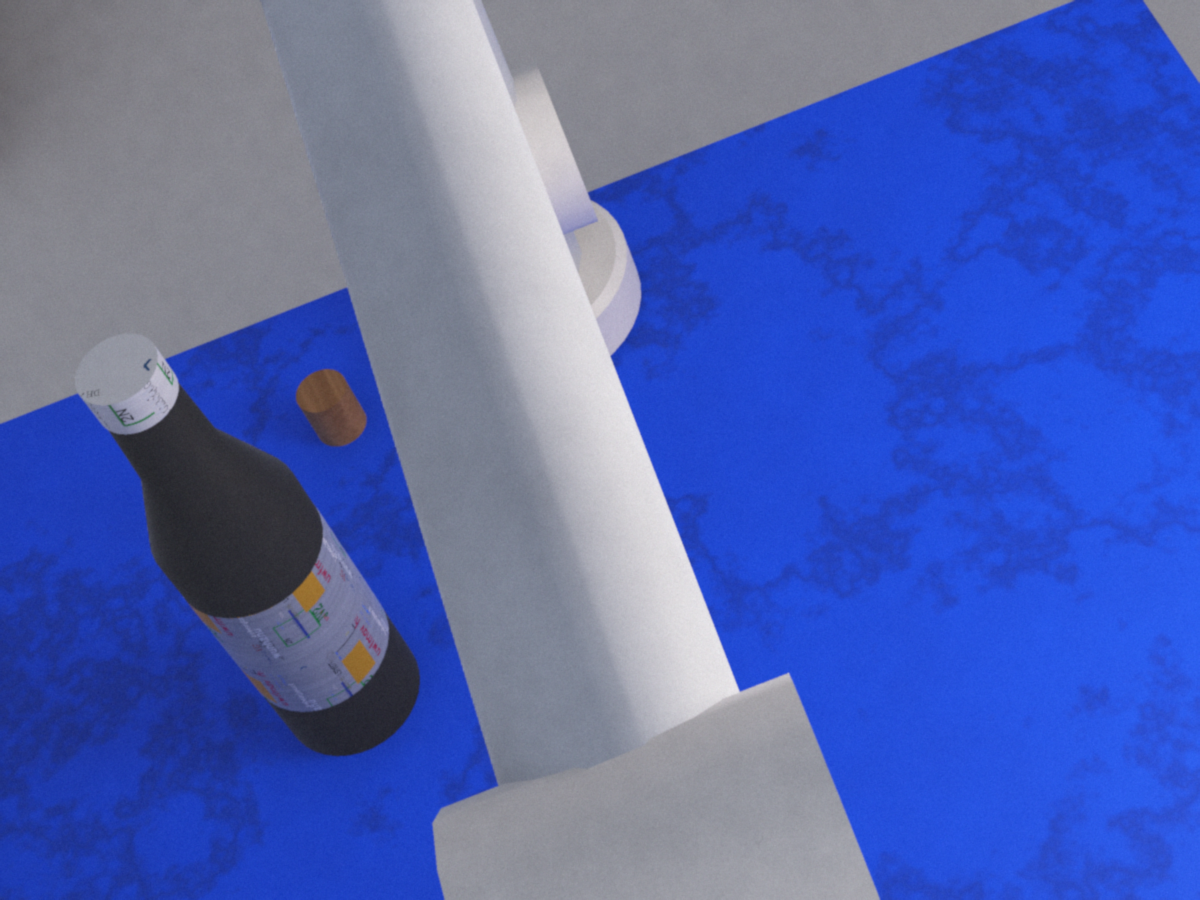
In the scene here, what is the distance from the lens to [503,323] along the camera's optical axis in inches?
19.42

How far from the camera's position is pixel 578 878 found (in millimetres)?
410

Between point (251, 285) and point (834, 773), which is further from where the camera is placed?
point (251, 285)

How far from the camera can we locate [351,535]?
0.943 metres

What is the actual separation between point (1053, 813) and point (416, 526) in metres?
0.308

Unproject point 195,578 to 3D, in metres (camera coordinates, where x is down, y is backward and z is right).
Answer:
(0.047, -0.769, -0.147)

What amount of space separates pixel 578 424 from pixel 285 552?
31.8cm

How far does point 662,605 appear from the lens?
454 millimetres

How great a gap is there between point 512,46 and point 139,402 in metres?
1.437

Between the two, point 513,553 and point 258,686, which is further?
point 258,686

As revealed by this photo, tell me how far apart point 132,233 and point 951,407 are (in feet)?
4.395

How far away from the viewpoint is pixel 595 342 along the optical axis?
19.95 inches

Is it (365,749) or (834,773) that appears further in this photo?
(365,749)

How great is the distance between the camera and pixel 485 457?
0.474m

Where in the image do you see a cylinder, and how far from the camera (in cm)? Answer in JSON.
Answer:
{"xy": [331, 407], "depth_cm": 95.2}

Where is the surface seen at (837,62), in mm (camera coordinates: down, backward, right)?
(-359, -1967, 220)

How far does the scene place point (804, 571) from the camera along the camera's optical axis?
87.3 cm

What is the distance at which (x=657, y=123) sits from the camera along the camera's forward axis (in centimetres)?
198.1
